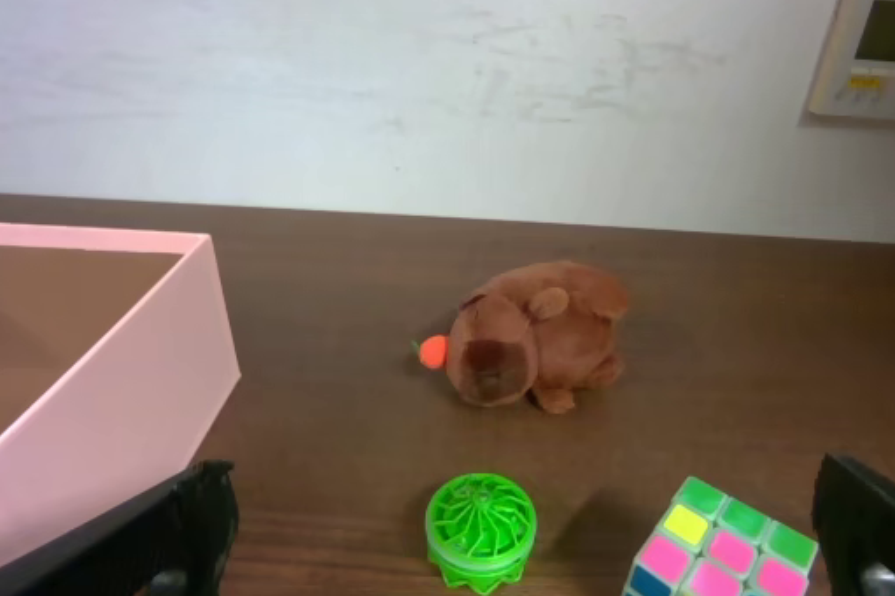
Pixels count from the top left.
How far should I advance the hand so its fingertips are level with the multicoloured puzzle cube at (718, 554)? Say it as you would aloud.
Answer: Eight centimetres
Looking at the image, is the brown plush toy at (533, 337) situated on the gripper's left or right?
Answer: Right
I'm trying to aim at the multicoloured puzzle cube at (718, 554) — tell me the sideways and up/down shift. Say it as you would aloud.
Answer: Eight centimetres right, twelve centimetres down
